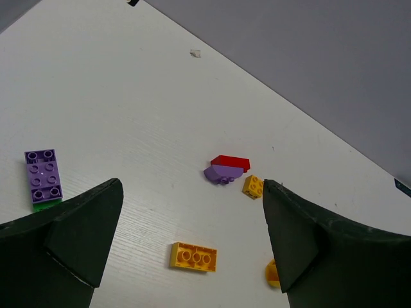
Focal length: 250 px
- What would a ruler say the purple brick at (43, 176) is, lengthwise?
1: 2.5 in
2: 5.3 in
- 1: 2.5 in
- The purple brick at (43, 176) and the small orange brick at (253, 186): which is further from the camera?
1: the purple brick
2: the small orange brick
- 2: the small orange brick
